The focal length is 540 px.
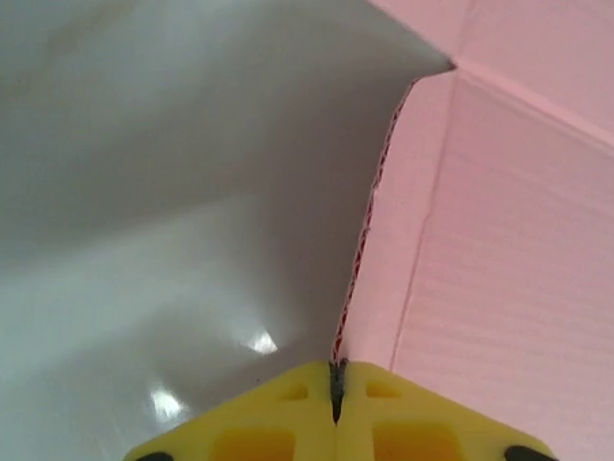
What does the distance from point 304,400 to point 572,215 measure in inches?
4.56

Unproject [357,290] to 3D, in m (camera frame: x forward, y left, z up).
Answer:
(0.130, -0.012, -0.014)

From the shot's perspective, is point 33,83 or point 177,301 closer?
point 33,83

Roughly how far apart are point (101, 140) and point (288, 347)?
0.068 meters

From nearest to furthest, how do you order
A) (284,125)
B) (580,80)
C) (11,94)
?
(11,94) < (284,125) < (580,80)

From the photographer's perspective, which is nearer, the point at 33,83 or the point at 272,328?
the point at 33,83

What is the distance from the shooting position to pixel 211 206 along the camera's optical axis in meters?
0.119

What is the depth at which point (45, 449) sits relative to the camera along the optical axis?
124 millimetres

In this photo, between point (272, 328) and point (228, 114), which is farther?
point (272, 328)

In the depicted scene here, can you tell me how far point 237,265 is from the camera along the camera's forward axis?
0.126 m

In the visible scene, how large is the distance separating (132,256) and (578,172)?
0.127 metres

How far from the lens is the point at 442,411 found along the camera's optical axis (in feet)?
0.241

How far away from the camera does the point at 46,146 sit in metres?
0.103

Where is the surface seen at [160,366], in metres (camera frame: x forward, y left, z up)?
(0.128, 0.034, -0.031)

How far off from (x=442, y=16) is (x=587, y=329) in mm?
111

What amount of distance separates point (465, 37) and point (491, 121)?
0.024 m

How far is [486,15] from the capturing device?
0.128 meters

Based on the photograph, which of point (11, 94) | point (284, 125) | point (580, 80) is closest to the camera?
point (11, 94)

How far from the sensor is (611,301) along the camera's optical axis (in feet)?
0.565

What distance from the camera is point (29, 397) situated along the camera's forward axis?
0.390ft

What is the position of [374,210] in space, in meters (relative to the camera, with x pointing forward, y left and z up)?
(0.129, -0.016, 0.005)

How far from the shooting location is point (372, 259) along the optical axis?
0.131m

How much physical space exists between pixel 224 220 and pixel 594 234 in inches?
4.60
